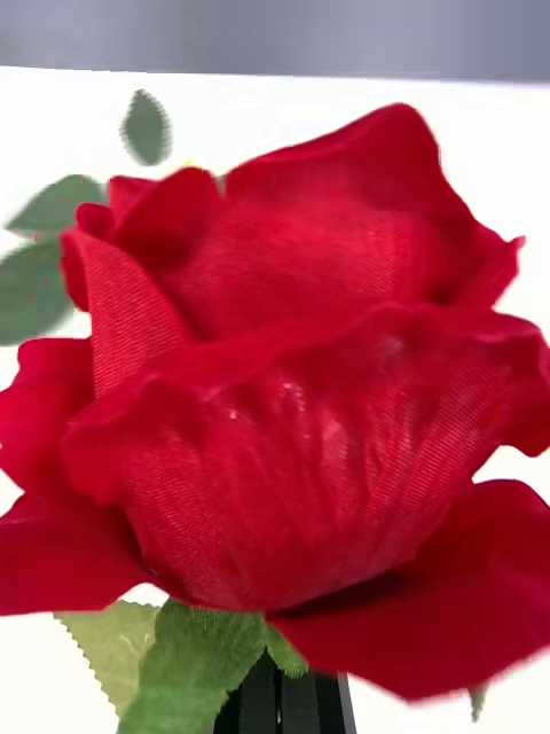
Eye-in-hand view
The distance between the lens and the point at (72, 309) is 22.3 cm.
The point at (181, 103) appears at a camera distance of 23.5 cm.
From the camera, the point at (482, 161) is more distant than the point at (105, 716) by 4.0 cm.
